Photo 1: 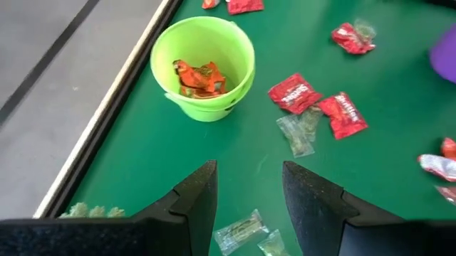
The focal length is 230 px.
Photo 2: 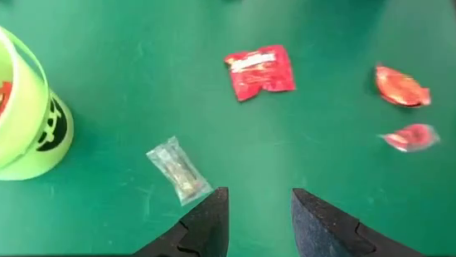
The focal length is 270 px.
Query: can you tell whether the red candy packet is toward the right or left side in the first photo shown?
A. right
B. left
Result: A
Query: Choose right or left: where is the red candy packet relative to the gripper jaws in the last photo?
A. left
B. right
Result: B
